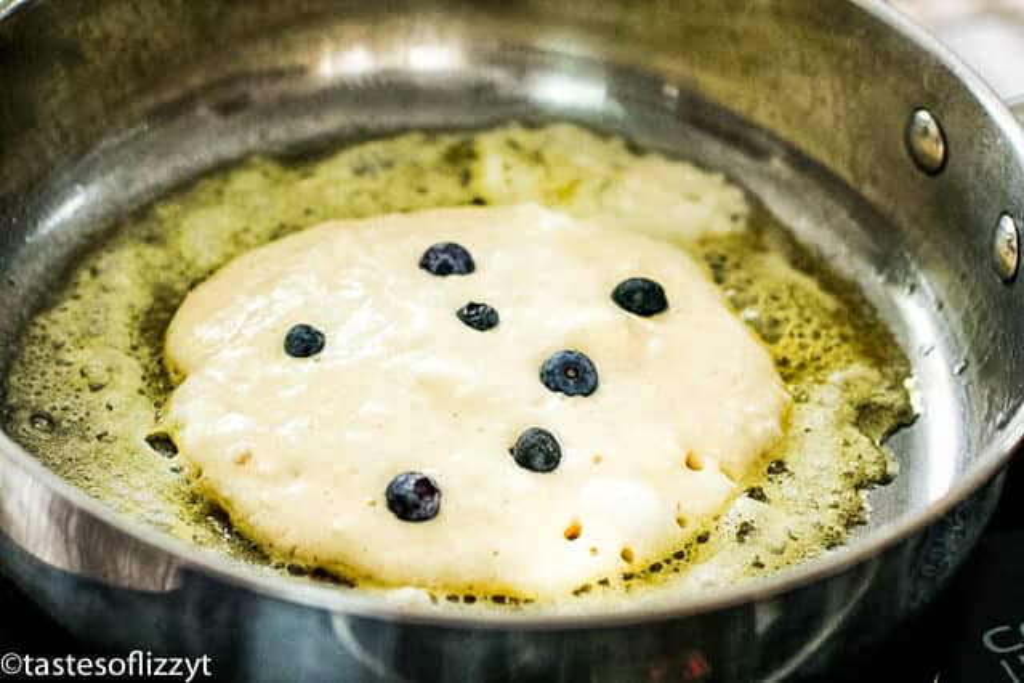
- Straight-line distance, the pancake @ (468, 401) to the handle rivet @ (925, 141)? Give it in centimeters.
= 12.6
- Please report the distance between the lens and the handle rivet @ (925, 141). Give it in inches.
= 19.5
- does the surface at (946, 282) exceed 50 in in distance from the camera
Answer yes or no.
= No.
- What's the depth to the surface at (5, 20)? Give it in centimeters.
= 47.9
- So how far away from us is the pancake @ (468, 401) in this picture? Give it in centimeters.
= 44.5
